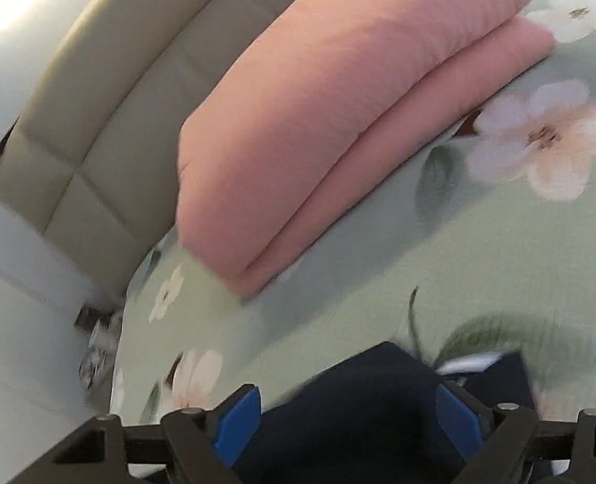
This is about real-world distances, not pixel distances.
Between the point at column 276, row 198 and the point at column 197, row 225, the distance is four inches.
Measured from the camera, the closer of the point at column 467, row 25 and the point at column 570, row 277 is the point at column 570, row 277.
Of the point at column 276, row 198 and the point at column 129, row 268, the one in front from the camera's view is the point at column 276, row 198.
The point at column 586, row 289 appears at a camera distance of nine inches.
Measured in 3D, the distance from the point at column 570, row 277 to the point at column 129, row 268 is forty-four inches.
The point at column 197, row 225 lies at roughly nineteen inches from the camera.
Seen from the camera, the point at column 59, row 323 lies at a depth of fifty-six inches.
